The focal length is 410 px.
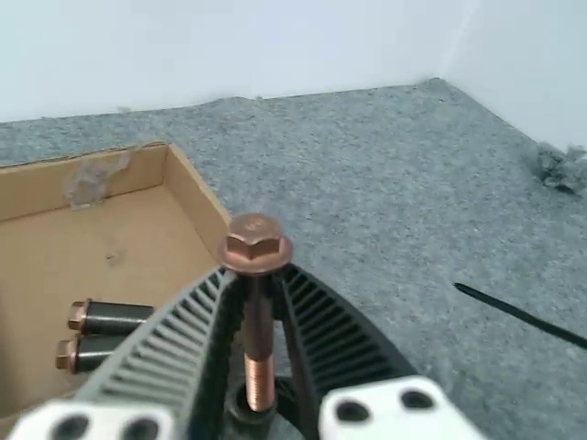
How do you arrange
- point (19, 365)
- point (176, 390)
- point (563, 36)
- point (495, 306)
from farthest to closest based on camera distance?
1. point (563, 36)
2. point (495, 306)
3. point (19, 365)
4. point (176, 390)

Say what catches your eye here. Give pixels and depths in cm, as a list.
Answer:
- copper bolt [258,248]: 11.8 cm

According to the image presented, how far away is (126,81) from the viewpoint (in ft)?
1.400

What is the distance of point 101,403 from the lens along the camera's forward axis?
0.076 m

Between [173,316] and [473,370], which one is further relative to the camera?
[473,370]

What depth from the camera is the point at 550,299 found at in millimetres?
382

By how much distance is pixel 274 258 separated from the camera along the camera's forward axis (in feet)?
0.392

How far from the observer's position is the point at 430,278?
369mm

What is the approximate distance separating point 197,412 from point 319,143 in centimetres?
43.4

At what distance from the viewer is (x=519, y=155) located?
0.577m

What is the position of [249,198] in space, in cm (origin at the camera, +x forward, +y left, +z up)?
(39.3, 4.1, 2.4)

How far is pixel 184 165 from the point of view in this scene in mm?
346

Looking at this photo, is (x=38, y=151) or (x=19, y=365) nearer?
(x=19, y=365)

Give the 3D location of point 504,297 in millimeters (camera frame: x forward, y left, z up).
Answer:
(372, -190, -66)

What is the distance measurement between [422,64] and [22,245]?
0.622 metres

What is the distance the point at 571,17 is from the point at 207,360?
70.9 cm

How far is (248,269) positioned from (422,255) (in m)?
0.303

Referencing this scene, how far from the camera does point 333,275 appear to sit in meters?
0.348
